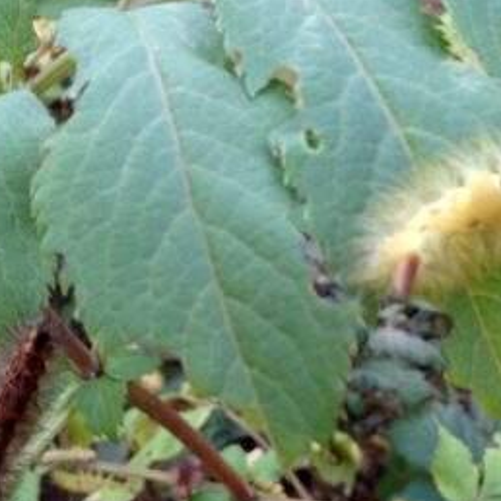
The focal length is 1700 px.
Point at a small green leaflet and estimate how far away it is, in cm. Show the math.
Pixel: (191, 222)
Opposite edges: (90, 12), (300, 455)
Apparent span = sqrt((300 - 90)^2 + (455 - 12)^2) = 490 px
Real span: about 6.2 cm
Depth = focal length * real span / apparent span = 1700 * 6.2 / 490 = 21.5 cm
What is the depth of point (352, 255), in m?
0.216
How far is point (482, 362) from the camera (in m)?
0.233
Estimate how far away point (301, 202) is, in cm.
22.3
